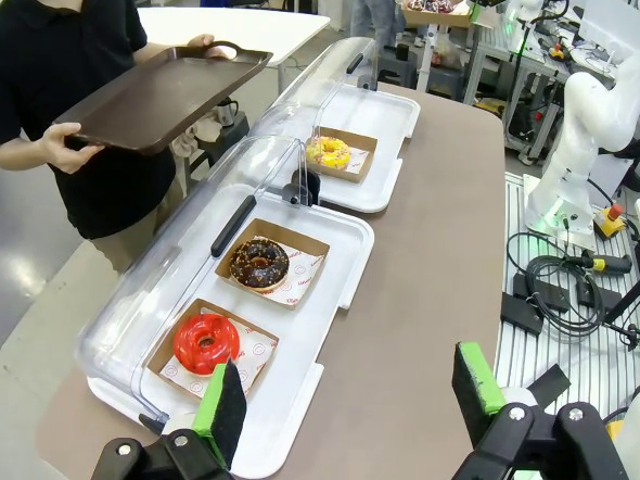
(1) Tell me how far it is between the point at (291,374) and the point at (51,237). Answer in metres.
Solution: 1.865 m.
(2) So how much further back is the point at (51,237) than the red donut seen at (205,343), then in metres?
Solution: 1.236 m.
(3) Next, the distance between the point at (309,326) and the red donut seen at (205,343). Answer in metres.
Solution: 0.151 m.
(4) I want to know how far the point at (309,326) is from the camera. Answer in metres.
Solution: 0.562 m.
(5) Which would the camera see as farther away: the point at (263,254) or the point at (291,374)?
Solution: The point at (263,254).
